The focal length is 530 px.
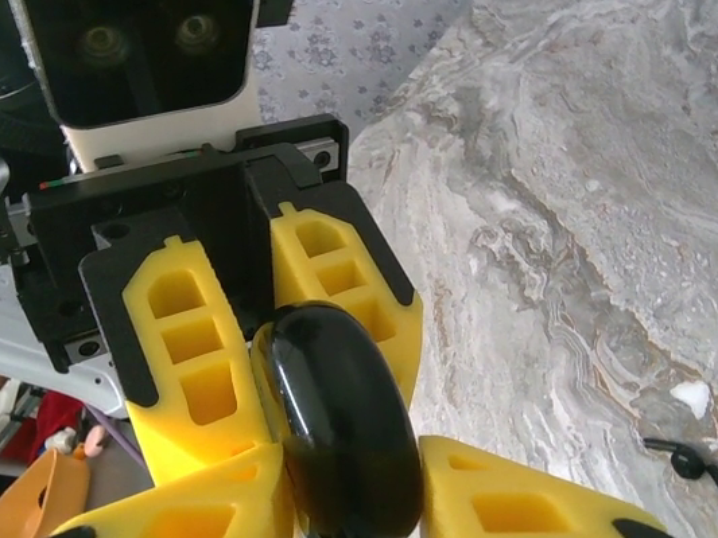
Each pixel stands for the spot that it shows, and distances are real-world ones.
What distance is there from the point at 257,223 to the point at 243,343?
40 mm

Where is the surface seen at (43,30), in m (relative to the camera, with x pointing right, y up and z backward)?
(-0.055, 0.042, -0.089)

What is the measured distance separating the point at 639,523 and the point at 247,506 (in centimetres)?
4.8

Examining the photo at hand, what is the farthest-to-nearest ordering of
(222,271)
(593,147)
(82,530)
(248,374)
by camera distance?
(593,147) → (222,271) → (248,374) → (82,530)

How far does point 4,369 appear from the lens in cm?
41.2

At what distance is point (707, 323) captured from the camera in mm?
317

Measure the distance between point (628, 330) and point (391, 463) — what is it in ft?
1.046

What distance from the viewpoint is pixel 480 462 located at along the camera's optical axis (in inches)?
3.18

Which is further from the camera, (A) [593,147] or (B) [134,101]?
(A) [593,147]

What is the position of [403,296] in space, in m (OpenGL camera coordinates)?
(0.010, -0.007, -0.125)

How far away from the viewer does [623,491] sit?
0.308 metres

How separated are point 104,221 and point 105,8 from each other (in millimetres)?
52

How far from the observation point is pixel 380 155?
658 millimetres

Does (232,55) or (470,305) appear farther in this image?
(470,305)

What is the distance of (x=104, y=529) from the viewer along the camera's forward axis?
0.206ft

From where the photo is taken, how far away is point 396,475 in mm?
80

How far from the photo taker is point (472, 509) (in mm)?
67

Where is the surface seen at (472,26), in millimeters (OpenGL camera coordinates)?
(139, 300, -647)

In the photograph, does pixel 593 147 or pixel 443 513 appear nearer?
pixel 443 513

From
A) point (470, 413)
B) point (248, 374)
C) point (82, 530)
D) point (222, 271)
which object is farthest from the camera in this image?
point (470, 413)

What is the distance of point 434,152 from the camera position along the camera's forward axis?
0.582 meters

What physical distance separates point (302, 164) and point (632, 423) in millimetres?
282

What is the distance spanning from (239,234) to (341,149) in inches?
1.76
